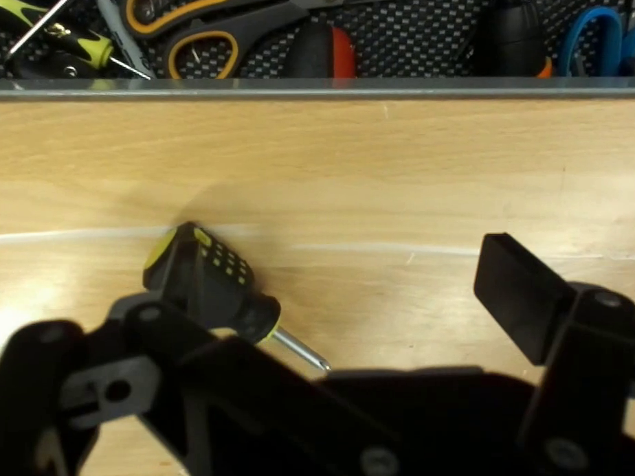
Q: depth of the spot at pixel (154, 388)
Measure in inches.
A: 4.1
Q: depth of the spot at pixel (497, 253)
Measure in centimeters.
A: 15.4
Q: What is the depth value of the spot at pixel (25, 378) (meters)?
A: 0.088
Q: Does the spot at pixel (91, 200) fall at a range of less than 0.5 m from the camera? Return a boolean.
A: True
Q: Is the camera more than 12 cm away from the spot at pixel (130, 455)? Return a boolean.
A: True
